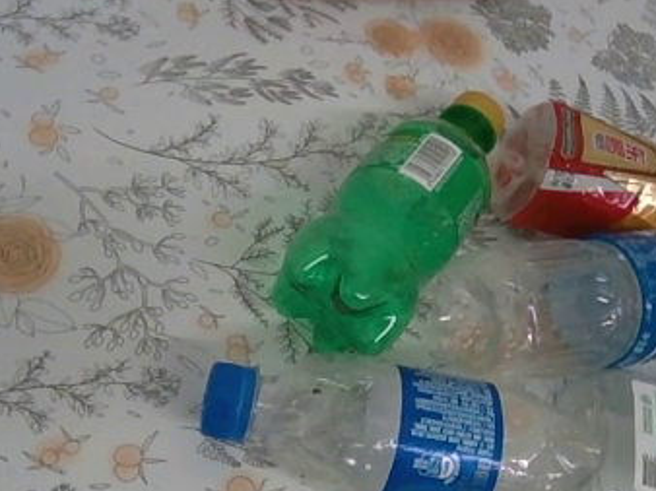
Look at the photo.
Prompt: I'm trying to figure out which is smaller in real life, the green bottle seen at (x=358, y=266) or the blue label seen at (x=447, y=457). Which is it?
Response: the blue label

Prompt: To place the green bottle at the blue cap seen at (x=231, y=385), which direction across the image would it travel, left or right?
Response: left

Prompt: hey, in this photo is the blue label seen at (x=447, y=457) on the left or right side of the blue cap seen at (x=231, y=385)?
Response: right

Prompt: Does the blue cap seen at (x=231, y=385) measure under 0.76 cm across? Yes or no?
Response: no

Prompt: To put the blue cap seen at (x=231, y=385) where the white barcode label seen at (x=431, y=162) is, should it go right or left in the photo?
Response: right

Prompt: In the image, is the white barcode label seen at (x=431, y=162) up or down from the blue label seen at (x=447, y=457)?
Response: up

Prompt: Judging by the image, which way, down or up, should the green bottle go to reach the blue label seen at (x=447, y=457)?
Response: down

